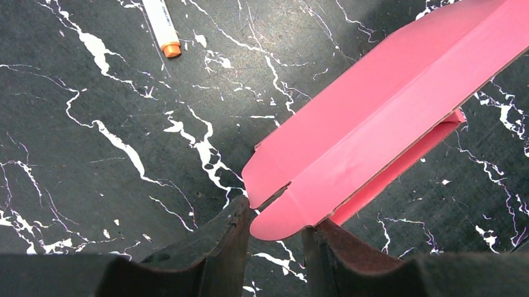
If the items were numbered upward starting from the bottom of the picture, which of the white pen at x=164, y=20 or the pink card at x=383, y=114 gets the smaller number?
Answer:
The pink card
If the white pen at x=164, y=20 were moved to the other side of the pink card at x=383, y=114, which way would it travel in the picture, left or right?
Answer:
Right
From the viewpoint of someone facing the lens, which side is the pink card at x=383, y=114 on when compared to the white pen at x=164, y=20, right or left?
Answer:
Left
